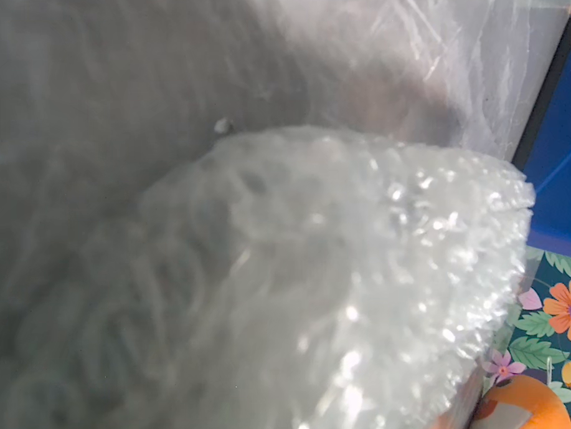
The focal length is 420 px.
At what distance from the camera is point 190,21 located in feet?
0.208

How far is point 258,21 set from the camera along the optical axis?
0.242 feet

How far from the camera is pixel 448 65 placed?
0.474 feet

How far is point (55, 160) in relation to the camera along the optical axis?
5.5 cm

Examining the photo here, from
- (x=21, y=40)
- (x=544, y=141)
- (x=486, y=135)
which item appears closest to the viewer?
(x=21, y=40)

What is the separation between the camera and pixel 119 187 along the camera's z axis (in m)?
0.064

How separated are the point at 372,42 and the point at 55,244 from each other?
0.273ft

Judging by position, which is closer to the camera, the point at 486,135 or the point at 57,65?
the point at 57,65

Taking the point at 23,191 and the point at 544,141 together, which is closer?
the point at 23,191

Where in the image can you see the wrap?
(318,285)

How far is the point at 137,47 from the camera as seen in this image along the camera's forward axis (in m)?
0.058

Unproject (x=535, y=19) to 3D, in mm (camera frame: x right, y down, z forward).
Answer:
(127, -93, 212)

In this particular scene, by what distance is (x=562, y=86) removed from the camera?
28.6 cm

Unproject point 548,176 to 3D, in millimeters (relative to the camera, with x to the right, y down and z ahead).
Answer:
(169, -25, 280)

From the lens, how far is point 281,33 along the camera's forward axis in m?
0.079

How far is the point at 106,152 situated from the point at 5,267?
0.020m

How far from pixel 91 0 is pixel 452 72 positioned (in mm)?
131
